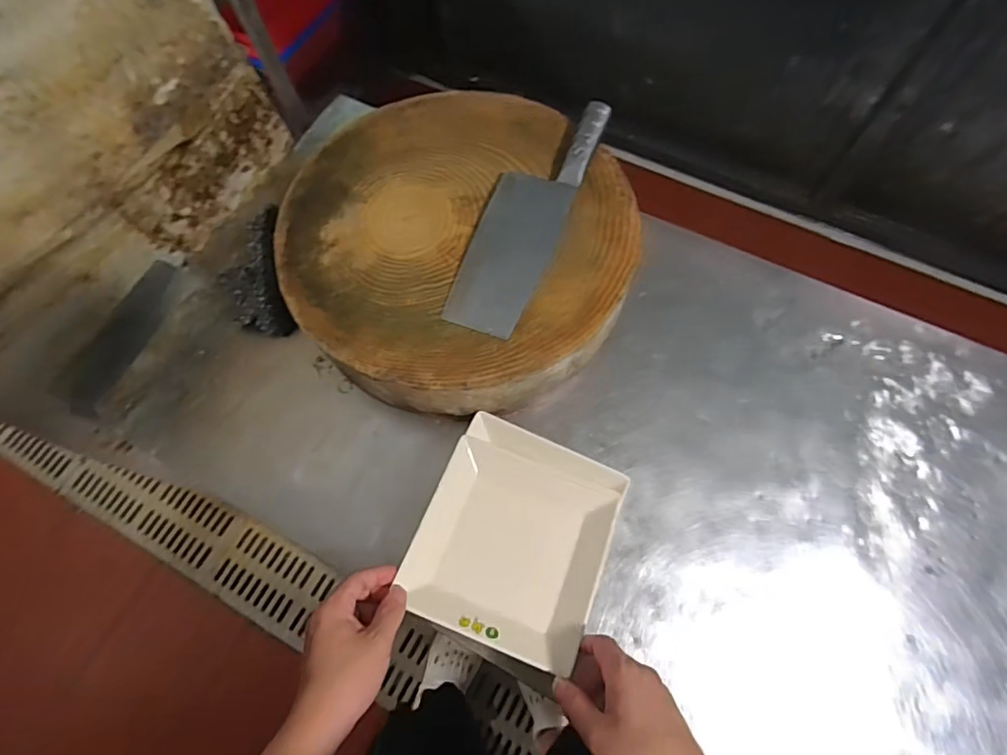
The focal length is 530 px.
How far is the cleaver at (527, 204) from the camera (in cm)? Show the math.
Edges: (589, 102), (488, 335)
True size ≈ 29.1 cm
Size in the image = √((589 - 488)² + (335 - 102)²) = 254 px
Distance = focal length × true size / size in the image = 530 × 29.1 / 254 = 60.7 cm
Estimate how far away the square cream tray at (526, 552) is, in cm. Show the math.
Edges: (563, 446), (470, 651)
True size ≈ 23.6 cm
Size in the image = √((563 - 470)² + (651 - 446)²) = 225 px
Distance = focal length × true size / size in the image = 530 × 23.6 / 225 = 55.6 cm
